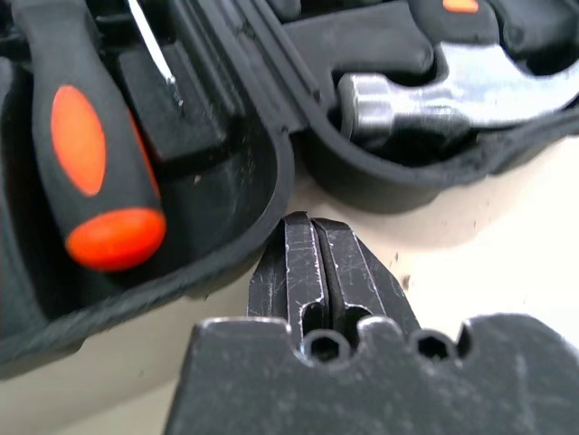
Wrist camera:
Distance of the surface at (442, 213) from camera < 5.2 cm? No.
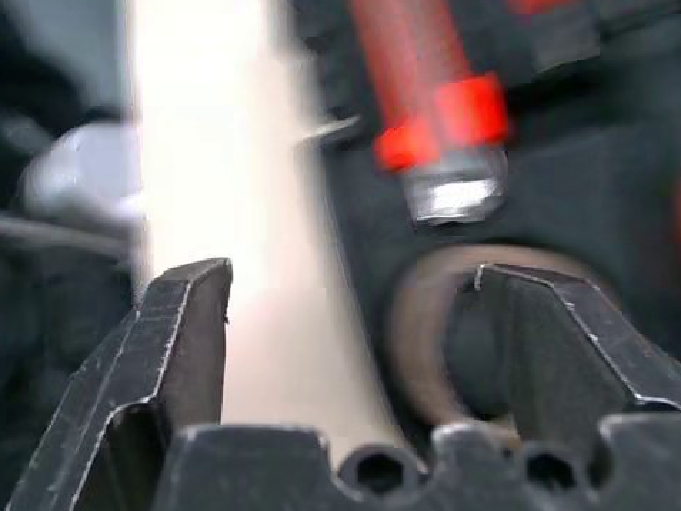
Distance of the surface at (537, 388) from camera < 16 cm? Yes.
